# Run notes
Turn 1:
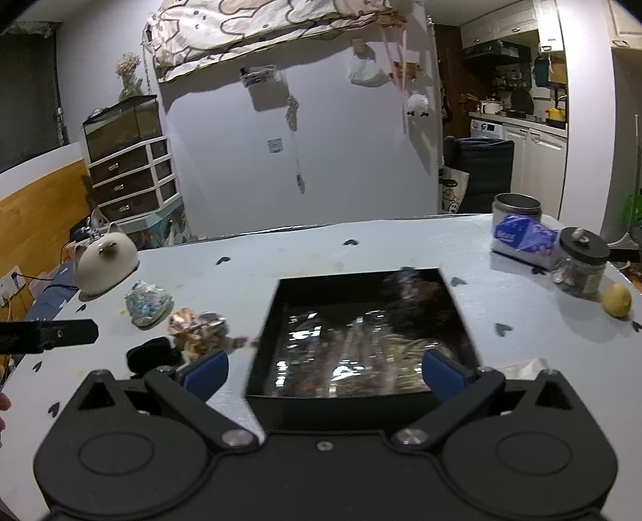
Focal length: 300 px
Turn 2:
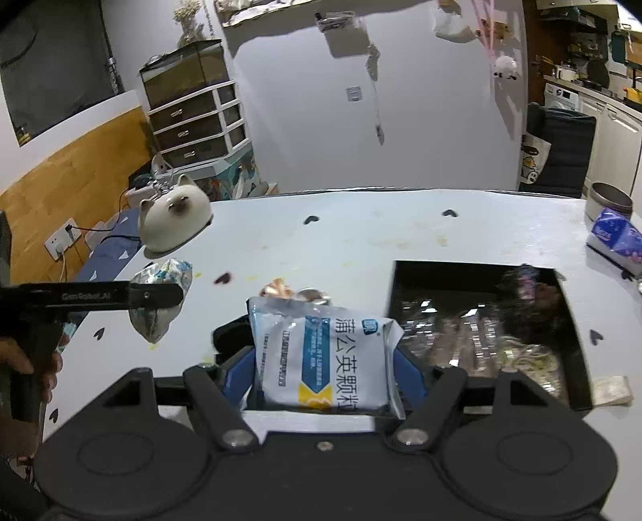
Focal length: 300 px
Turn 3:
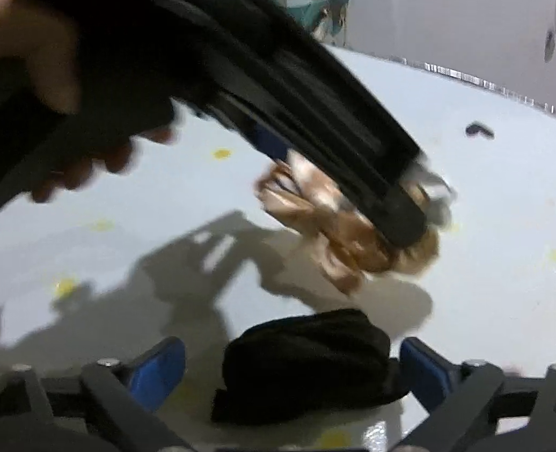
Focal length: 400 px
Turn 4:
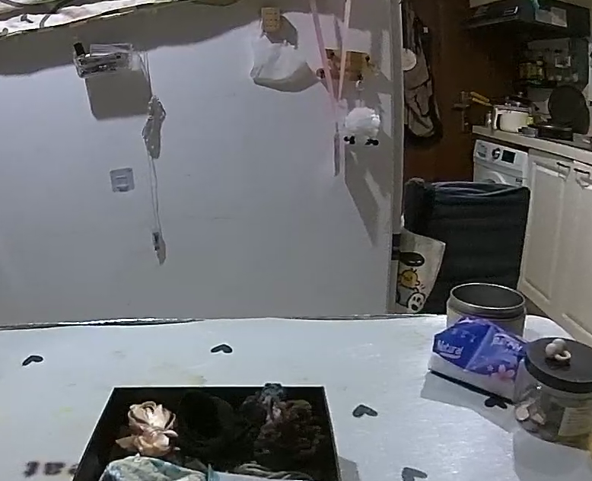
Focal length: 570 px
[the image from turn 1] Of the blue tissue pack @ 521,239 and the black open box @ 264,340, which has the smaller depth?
the black open box
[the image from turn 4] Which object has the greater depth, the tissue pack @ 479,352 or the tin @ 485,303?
the tin
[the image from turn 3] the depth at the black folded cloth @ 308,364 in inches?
6.2 inches
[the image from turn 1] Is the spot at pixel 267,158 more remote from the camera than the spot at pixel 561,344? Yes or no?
yes
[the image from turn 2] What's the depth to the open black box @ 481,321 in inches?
11.6 inches
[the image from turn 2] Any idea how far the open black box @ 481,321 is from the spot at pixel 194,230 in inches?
22.2 inches
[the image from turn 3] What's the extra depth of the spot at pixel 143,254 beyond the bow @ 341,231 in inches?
2.6 inches
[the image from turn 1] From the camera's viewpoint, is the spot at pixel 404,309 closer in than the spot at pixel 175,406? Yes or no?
no
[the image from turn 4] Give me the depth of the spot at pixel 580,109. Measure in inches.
111.8 inches
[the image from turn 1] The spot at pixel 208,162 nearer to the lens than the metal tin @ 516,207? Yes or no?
no
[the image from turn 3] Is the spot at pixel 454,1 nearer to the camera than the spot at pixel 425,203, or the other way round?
the spot at pixel 425,203
